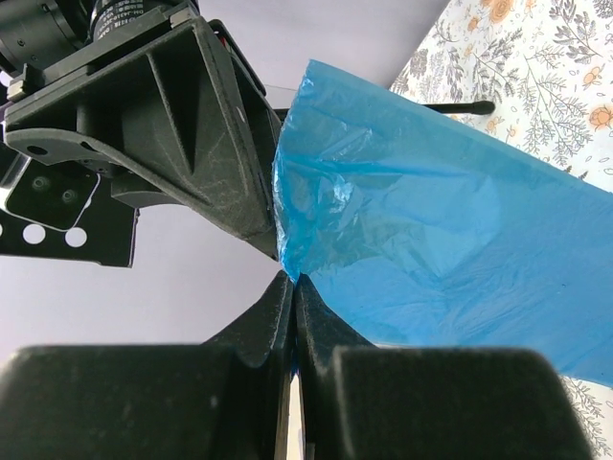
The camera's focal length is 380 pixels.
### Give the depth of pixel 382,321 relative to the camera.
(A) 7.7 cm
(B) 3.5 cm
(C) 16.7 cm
(C) 16.7 cm

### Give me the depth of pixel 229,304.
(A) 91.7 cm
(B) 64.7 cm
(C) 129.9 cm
(B) 64.7 cm

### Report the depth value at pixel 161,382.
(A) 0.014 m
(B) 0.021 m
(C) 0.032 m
(C) 0.032 m

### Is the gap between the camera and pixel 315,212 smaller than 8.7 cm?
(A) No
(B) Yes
(A) No

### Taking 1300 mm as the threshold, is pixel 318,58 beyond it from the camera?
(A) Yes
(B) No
(B) No

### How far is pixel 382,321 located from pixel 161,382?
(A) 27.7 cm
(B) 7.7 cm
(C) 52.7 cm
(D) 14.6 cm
(D) 14.6 cm

